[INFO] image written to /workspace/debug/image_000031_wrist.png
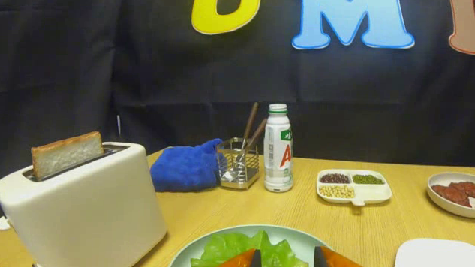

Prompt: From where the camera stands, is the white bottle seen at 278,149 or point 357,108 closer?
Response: The white bottle seen at 278,149

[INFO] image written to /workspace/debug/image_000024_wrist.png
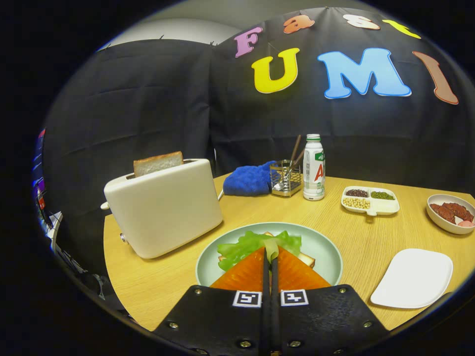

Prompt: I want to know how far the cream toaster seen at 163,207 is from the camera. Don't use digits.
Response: Two hundred sixty-seven millimetres

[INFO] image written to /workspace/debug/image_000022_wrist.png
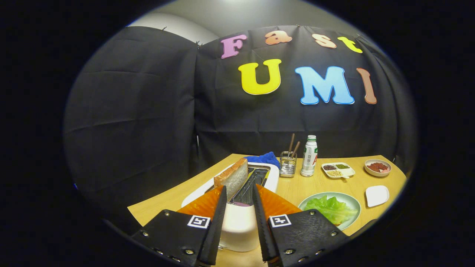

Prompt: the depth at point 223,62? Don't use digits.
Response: Eight hundred seven millimetres

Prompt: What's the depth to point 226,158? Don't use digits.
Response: Seven hundred ninety-one millimetres

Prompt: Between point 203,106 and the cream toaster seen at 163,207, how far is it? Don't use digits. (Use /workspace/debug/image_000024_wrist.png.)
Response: One thousand fifty-four millimetres

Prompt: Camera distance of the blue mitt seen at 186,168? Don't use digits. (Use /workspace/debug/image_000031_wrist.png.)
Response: Five hundred fifty millimetres

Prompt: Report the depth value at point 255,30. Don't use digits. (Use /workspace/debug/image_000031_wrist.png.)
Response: Seven hundred twenty-five millimetres

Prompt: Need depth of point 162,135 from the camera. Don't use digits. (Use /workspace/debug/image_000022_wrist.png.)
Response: Seven hundred fifty-one millimetres

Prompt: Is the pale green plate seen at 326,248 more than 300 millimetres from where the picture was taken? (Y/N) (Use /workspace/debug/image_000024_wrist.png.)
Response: N

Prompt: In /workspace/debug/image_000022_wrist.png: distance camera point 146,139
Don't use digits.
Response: Six hundred thirty-one millimetres

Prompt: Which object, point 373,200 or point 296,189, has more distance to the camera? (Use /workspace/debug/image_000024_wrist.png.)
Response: Point 296,189

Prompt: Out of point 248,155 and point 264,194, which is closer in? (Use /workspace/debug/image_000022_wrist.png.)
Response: Point 264,194

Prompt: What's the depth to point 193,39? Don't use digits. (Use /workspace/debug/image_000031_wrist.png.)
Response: Eight hundred twenty-five millimetres

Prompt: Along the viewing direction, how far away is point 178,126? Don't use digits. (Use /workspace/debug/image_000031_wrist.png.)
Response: Nine hundred fourteen millimetres

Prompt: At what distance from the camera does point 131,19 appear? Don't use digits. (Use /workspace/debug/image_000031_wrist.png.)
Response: Nine hundred forty-four millimetres

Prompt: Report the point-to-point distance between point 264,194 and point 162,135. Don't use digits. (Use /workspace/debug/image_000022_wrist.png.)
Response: Eight hundred seventy-six millimetres

